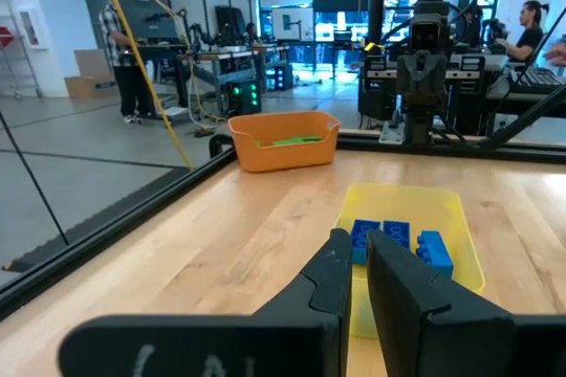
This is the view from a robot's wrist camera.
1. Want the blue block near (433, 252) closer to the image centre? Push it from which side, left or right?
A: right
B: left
A
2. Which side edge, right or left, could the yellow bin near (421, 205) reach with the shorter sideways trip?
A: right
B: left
A
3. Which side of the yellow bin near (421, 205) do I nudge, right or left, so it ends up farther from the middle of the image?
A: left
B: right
A
